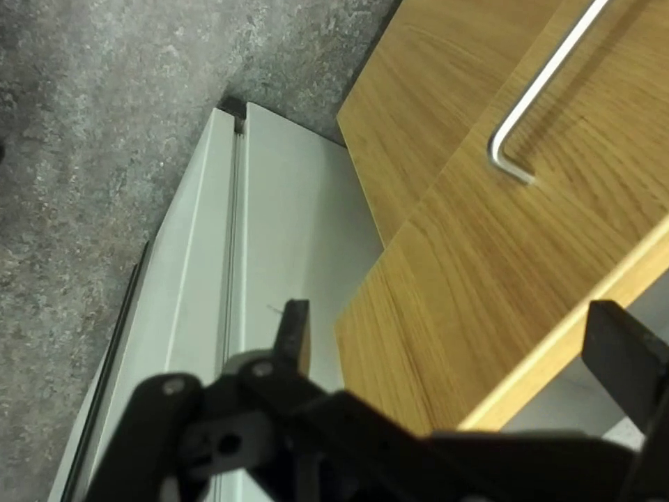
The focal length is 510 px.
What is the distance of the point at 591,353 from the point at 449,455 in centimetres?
8.9

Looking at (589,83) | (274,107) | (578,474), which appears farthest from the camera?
(274,107)

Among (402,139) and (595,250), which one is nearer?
(595,250)

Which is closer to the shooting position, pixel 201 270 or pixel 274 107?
pixel 201 270

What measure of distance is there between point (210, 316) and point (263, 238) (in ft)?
0.550

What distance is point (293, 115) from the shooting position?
98.5 cm

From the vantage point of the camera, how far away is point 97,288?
1.161 m

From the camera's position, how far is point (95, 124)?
95.9cm

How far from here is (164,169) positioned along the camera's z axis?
3.348 ft

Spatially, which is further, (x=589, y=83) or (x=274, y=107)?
(x=274, y=107)

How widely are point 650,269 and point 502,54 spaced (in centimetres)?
29.1

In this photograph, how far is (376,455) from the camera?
0.271 ft

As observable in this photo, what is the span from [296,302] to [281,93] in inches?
34.28

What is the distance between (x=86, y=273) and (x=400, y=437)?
1188mm

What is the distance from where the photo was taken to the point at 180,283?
0.466 m

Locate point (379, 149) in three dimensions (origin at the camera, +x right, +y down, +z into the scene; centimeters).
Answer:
(5.8, -13.0, 65.3)

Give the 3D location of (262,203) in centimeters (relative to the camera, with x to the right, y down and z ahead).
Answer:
(-9.3, -6.1, 65.9)

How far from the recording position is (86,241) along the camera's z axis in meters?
1.092

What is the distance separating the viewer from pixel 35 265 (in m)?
1.111

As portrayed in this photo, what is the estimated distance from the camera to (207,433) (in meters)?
0.111

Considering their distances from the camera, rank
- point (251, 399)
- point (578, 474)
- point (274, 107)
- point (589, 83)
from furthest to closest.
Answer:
point (274, 107), point (589, 83), point (251, 399), point (578, 474)

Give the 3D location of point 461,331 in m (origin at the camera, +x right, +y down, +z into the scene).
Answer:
(0.087, 0.055, 0.349)

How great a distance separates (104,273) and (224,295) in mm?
778
